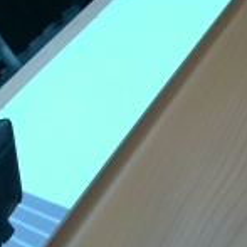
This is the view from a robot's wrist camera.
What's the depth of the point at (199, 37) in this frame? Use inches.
Looks like 15.0 inches.
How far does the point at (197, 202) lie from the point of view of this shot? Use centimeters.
Around 22.1 centimeters.
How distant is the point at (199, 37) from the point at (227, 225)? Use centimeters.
My estimate is 23.6 centimeters.
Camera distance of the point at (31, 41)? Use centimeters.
194.5 centimeters, roughly.
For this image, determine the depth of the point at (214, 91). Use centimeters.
Maybe 29.6 centimeters.
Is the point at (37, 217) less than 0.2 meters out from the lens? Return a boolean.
false
